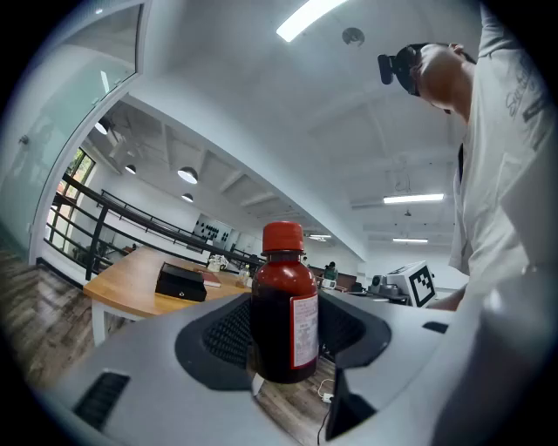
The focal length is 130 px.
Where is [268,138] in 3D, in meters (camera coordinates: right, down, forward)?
(-0.214, -1.523, 2.079)

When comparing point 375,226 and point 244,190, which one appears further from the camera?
point 244,190

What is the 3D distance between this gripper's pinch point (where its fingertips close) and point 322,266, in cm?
668.9

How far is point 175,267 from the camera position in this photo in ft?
2.13

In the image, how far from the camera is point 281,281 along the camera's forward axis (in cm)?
8.7

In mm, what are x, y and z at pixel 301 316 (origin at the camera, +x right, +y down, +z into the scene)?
(15, 64, 81)

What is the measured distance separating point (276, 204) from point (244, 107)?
4311 millimetres

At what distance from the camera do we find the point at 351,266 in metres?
5.38

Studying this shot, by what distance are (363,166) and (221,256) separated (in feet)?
11.24

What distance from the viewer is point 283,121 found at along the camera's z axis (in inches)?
92.11

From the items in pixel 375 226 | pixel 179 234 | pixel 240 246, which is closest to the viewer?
pixel 179 234

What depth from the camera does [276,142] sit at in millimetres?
2213

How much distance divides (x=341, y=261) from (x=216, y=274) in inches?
231.71

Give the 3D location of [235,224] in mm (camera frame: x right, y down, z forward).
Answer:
(-2513, -35, 7239)

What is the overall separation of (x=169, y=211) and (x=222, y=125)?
599.6 centimetres

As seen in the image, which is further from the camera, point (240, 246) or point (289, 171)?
point (240, 246)

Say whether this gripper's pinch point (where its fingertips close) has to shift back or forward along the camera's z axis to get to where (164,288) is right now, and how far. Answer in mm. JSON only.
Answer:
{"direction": "forward", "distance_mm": 320}

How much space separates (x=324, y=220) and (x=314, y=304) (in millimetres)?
3034

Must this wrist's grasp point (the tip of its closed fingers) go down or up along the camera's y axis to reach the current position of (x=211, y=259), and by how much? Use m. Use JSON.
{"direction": "down", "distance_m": 0.294}

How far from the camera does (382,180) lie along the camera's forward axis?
9.152 feet

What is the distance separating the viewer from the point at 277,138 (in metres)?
2.23

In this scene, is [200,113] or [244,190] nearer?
[200,113]

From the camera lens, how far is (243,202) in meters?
6.59

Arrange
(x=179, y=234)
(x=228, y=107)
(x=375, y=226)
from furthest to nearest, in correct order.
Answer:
(x=375, y=226), (x=228, y=107), (x=179, y=234)

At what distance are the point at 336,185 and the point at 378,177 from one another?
115.5 centimetres

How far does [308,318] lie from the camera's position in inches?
3.23

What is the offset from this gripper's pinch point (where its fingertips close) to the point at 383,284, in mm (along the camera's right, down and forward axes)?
(160, 44, 63)
